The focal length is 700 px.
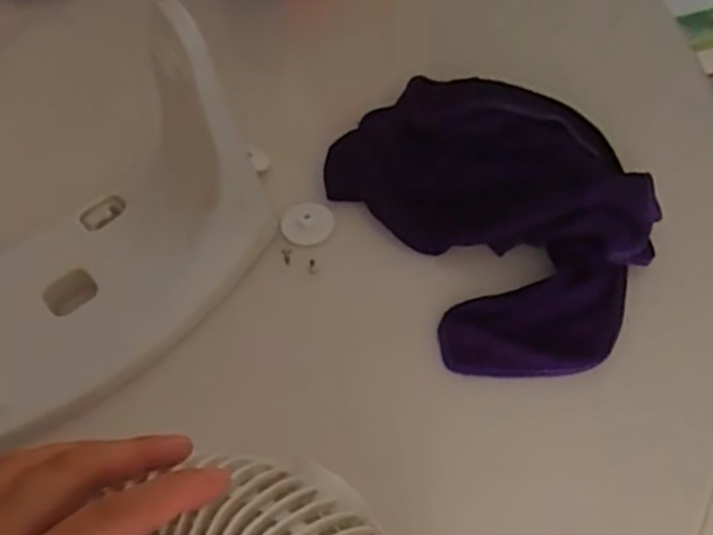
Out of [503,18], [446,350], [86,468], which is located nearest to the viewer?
[86,468]

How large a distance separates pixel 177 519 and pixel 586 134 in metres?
0.357

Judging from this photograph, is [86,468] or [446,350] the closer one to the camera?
[86,468]

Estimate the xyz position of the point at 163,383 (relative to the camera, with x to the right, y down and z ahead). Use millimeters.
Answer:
(-120, 72, 437)

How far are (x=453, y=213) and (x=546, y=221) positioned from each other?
0.061m

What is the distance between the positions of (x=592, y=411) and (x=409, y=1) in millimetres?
427

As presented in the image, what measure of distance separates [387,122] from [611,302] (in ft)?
0.670

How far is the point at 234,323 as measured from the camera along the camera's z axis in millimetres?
448

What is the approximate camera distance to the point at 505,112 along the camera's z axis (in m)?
0.471

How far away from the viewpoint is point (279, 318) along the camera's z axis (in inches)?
17.78

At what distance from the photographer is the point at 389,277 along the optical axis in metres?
0.460

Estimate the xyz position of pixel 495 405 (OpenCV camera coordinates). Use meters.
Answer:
(0.081, 0.080, 0.407)

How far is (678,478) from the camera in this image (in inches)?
14.61

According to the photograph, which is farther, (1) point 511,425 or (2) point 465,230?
(2) point 465,230

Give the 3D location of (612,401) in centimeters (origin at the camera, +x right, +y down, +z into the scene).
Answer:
(14.5, 7.6, 39.8)

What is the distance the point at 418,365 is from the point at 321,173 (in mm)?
158

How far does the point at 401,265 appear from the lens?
46.4 centimetres

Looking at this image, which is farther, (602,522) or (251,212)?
(251,212)

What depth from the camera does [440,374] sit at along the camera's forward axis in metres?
0.421

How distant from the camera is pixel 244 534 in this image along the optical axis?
277mm

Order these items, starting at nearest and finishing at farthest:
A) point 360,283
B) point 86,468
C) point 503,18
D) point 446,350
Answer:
point 86,468
point 446,350
point 360,283
point 503,18

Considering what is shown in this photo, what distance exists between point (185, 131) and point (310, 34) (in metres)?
0.291

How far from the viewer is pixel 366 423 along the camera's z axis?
1.388 feet
